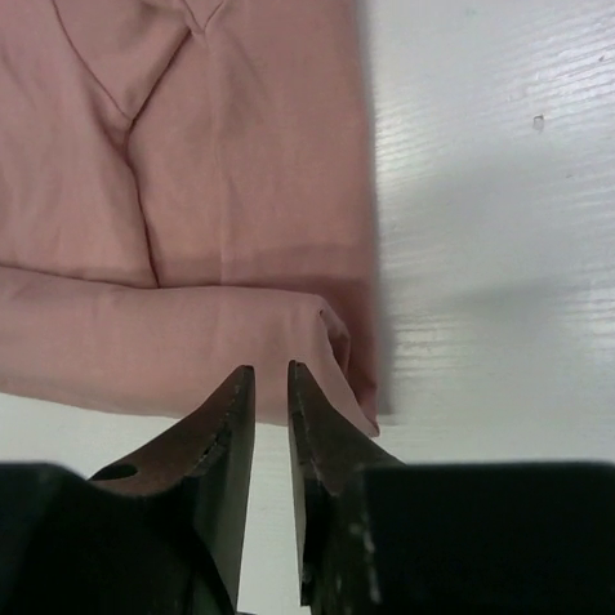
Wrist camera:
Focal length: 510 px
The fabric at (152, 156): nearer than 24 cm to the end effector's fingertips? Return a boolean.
True

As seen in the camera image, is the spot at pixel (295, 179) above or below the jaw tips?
Above

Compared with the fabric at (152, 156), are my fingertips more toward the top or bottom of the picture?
Bottom

